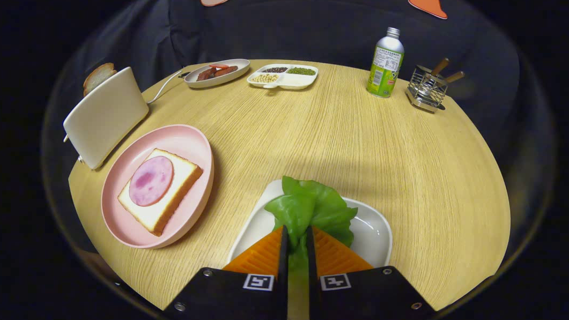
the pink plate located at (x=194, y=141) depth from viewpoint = 22.4 centimetres
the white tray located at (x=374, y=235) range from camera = 14.3 centimetres
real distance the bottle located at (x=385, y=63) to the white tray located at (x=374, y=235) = 33.4 centimetres
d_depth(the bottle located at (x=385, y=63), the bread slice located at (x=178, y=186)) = 7.3 centimetres
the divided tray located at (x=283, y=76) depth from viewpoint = 35.7 centimetres
